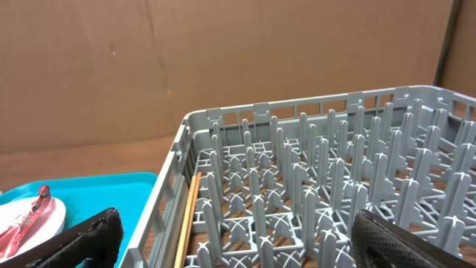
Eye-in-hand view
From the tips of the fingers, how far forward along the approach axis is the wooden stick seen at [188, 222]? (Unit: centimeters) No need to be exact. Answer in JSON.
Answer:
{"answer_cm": 17}
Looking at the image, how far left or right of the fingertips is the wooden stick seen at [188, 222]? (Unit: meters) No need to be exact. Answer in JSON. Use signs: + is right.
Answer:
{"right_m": -0.06}
